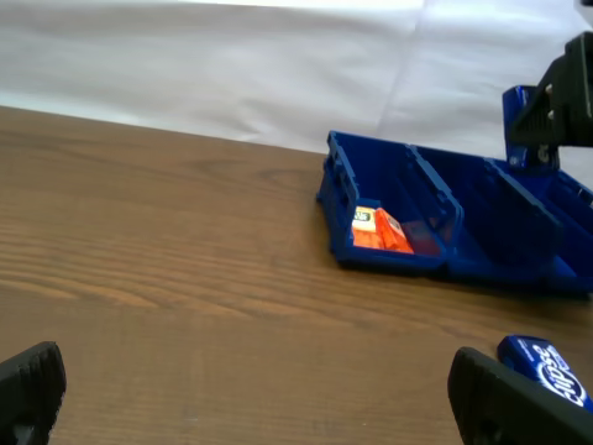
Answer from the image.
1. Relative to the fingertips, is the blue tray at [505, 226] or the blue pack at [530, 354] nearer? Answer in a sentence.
I'd say the blue pack.
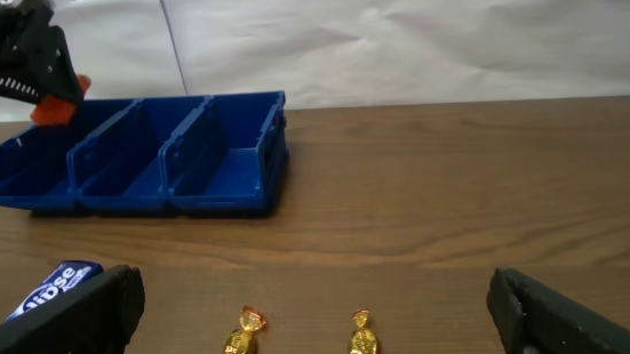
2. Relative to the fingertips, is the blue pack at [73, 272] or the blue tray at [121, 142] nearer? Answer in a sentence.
I'd say the blue pack.
